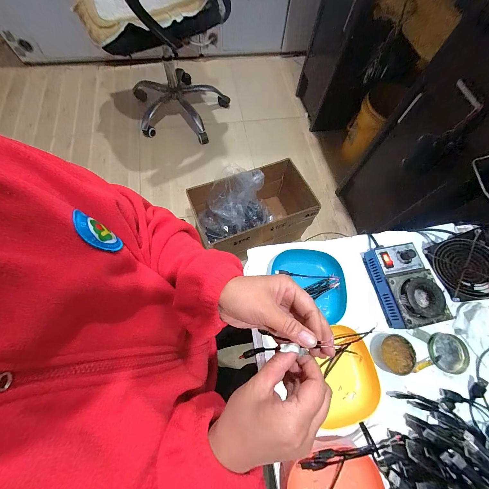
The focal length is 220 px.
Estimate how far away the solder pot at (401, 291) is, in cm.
41.6
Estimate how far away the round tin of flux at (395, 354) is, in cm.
38.7
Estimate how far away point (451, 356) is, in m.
0.399
